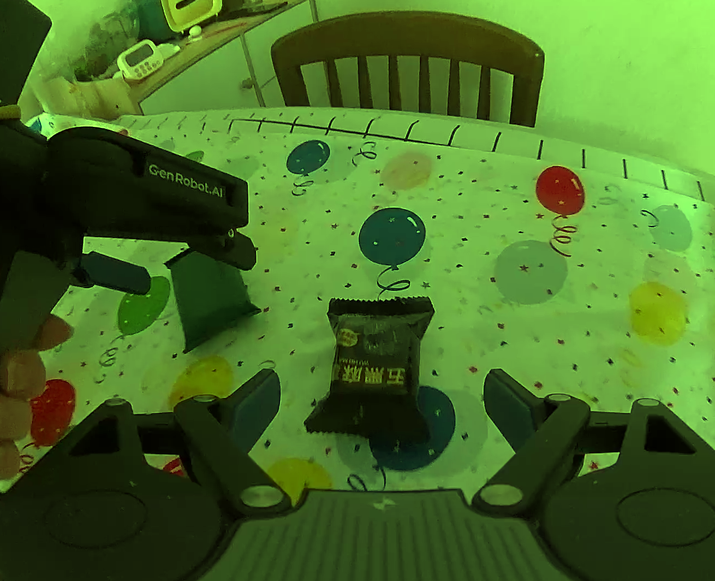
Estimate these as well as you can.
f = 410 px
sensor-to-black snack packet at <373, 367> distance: 18.2 cm
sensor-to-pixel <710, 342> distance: 17.3 cm
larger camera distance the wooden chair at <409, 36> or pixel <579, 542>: The wooden chair at <409, 36>
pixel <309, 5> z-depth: 83.6 cm
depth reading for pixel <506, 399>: 10.6 cm
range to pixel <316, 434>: 19.1 cm
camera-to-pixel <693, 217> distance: 22.9 cm
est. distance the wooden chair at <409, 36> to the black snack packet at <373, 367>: 56.9 cm
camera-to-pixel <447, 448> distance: 17.7 cm
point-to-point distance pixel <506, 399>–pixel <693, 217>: 26.0 cm
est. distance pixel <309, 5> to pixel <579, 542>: 109.9 cm
